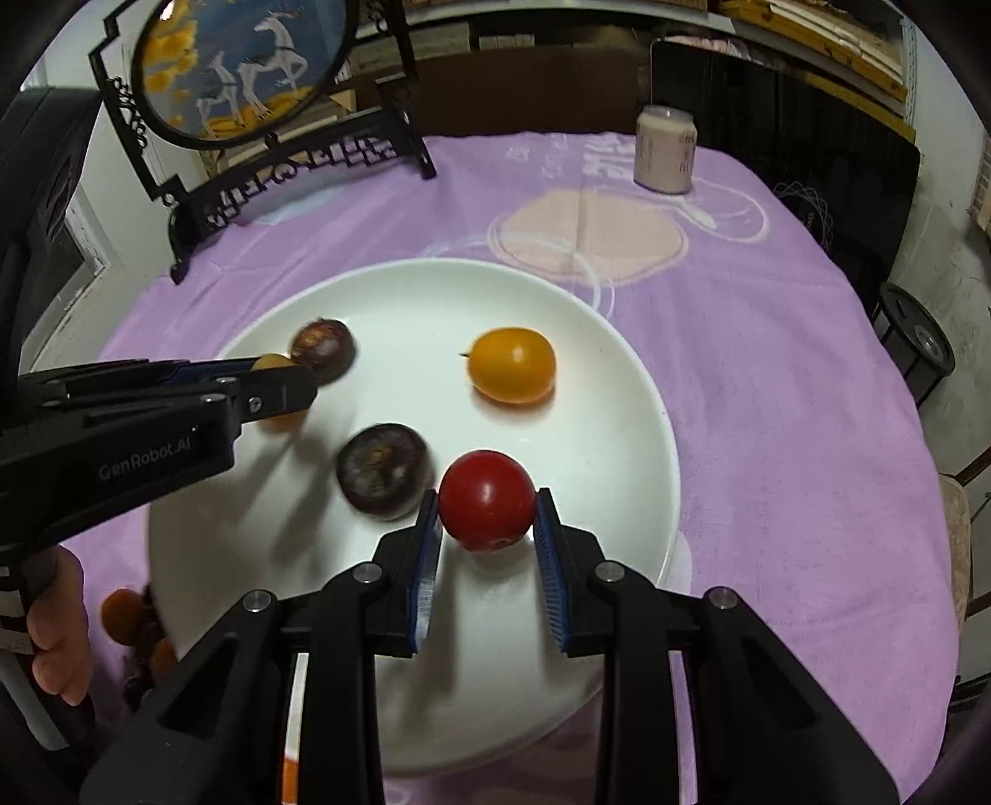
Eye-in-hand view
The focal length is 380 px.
The red tomato is approximately 0.028 m in width.
Measured in 3D, the distance from the black stand near (x=266, y=124) to the pale can near (x=664, y=149) is 0.463 m.
In this photo, of the pale can and the red tomato, the one closer to the camera is the red tomato.
